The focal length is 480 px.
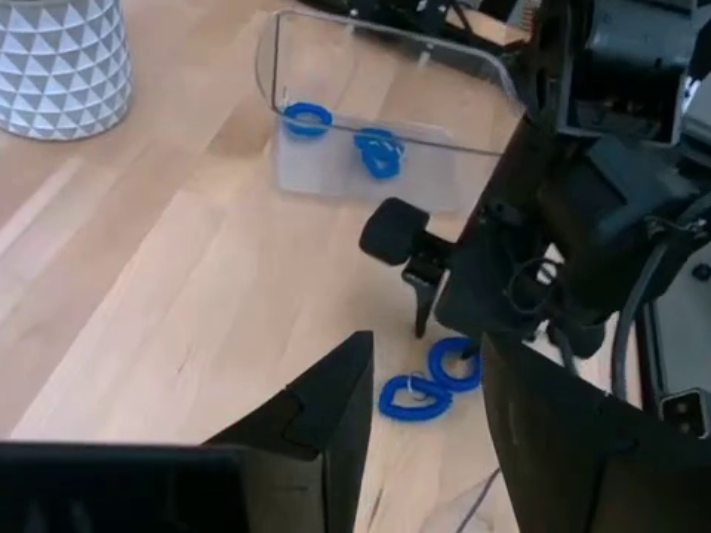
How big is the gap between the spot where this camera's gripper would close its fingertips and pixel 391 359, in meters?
0.294

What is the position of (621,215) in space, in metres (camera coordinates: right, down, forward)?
(0.125, -0.024, 0.221)

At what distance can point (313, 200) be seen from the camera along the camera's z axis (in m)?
0.468

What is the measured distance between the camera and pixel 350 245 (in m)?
0.451

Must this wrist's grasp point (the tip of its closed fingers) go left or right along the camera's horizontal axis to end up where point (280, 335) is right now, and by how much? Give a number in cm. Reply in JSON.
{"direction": "left", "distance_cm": 7.3}

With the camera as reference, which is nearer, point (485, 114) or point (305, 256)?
point (305, 256)

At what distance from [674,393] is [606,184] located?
0.332 m

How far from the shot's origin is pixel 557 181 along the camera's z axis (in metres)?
0.251

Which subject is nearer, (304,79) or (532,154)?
(532,154)

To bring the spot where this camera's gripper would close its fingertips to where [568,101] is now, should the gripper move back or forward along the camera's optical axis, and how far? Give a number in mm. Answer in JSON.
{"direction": "forward", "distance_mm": 130}

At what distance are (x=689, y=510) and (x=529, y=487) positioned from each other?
0.121 ft

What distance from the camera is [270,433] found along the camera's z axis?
6.2cm

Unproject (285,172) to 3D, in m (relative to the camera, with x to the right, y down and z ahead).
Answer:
(-0.069, -0.093, 0.478)

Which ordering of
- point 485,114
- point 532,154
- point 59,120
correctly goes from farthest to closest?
point 485,114 > point 59,120 > point 532,154

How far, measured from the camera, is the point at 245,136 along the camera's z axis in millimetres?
492

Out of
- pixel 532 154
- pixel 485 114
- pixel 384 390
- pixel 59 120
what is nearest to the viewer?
pixel 532 154

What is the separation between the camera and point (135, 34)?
0.533 meters

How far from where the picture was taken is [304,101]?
0.545 m

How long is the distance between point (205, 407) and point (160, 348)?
55mm

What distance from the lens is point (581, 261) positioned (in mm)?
235

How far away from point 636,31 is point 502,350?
8.54 inches

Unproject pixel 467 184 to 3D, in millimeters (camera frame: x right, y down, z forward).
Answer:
(127, -93, 540)

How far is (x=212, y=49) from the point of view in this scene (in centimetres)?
55.3

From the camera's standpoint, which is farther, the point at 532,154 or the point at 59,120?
the point at 59,120

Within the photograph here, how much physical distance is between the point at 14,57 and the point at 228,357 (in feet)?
0.886

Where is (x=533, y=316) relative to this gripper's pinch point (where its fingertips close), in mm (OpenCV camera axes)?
(94, 10, 177)

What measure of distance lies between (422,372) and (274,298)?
138mm
